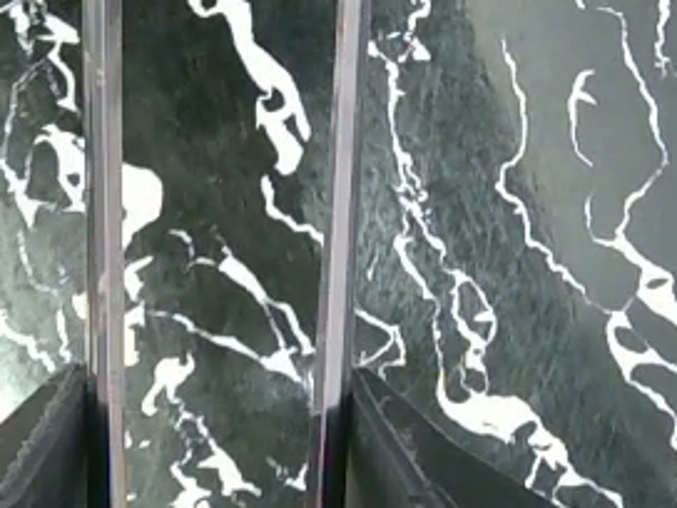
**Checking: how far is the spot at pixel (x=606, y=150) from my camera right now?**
0.291 m

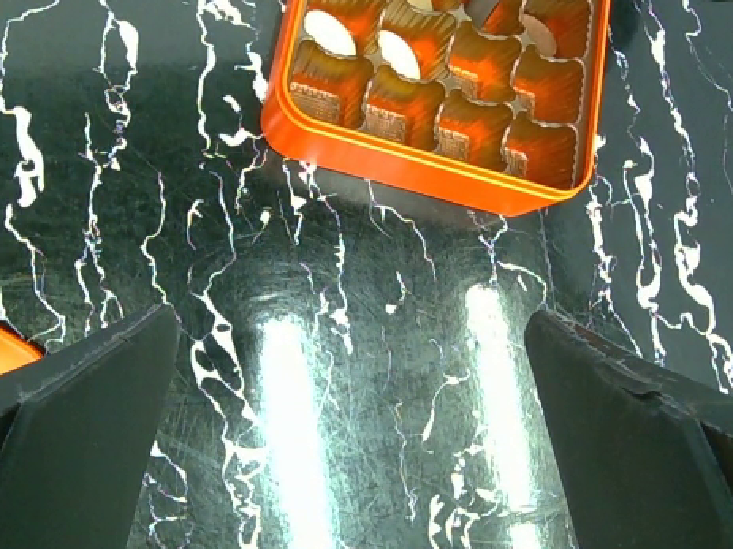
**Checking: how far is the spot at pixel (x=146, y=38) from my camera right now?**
0.335 m

